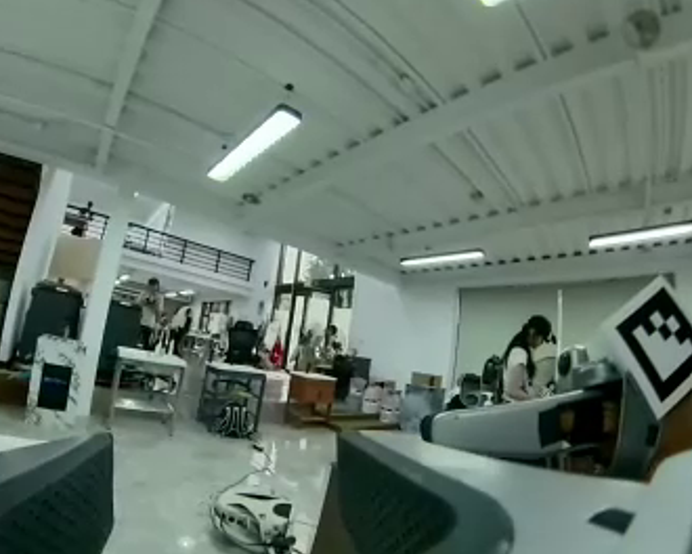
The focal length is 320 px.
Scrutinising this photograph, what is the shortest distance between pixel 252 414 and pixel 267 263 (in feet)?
8.877

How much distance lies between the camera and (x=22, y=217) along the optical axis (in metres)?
2.716

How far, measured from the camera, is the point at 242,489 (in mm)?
1563

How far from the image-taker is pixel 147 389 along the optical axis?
3300mm

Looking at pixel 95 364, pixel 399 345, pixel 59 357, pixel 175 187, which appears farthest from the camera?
pixel 399 345

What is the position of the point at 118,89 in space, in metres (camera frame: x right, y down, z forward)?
(-1.483, -1.388, 1.645)

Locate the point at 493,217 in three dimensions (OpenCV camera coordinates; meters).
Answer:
(1.766, -0.691, 3.860)

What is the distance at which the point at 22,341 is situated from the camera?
6.852 ft

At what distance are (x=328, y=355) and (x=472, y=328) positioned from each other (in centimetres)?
260.8

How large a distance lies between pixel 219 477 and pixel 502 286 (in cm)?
526.4

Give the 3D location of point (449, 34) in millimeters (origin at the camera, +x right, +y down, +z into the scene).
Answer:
(685, -1354, 1652)

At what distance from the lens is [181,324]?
4.040 metres

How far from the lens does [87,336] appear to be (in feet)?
7.964

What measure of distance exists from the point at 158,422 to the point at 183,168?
9.680ft

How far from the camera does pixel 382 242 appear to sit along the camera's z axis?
191.12 inches

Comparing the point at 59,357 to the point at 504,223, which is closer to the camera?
the point at 59,357

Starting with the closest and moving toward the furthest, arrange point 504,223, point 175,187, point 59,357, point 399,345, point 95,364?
point 59,357 → point 95,364 → point 175,187 → point 504,223 → point 399,345

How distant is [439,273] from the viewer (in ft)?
20.077

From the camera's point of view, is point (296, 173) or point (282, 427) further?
point (282, 427)

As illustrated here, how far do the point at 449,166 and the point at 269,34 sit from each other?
1.960 metres

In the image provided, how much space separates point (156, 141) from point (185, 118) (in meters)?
0.558

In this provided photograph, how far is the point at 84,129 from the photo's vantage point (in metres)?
2.225

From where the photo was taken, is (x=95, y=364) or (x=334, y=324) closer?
(x=95, y=364)
